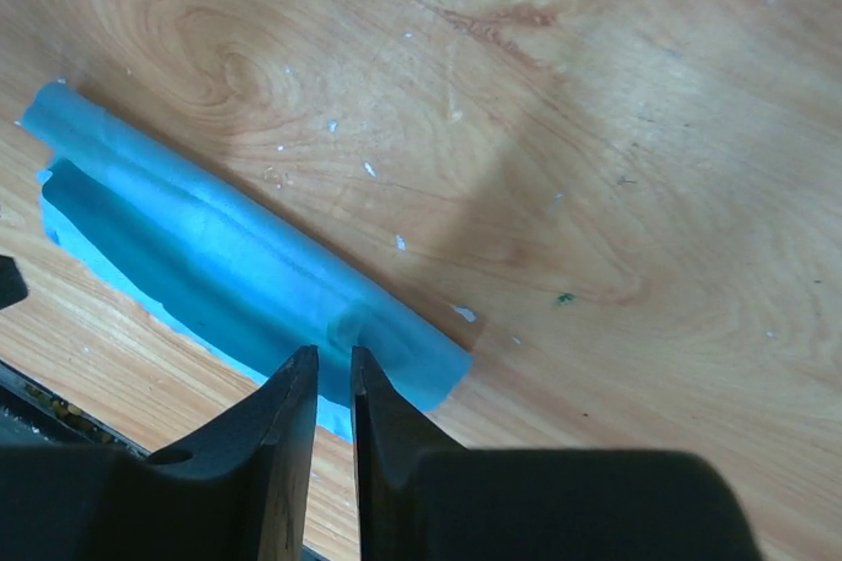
How far ahead of your fingertips is the light-blue cloth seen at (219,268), counting only the way the gripper faces? 0.024 m
Operator check: the light-blue cloth left or right of TCP? left
